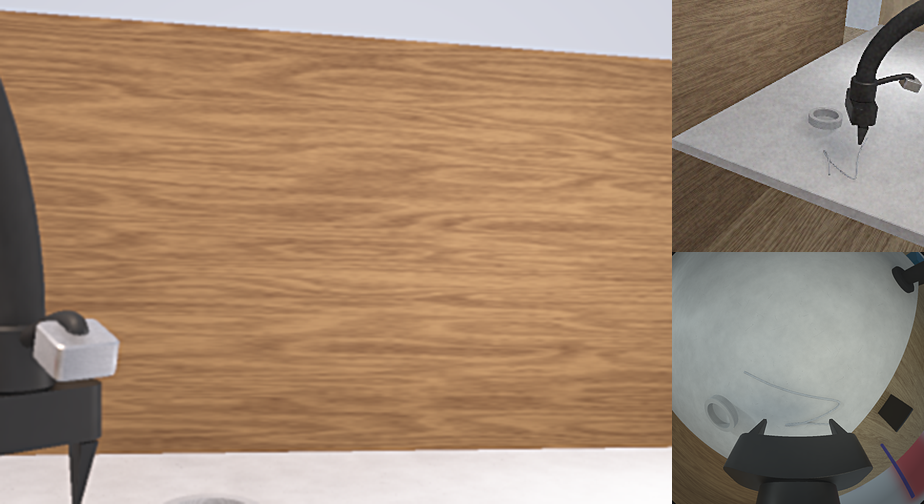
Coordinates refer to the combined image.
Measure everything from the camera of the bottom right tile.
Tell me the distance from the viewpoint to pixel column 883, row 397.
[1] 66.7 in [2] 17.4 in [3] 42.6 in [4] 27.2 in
[3]
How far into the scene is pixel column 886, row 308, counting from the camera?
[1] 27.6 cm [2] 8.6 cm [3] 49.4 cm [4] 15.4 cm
[4]
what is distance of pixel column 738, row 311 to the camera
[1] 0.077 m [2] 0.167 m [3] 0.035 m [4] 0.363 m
[2]
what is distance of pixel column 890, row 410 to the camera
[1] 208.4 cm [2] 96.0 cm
[2]
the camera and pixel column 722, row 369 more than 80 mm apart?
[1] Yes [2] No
[1]
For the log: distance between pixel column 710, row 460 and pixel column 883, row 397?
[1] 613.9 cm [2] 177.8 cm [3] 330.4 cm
[2]
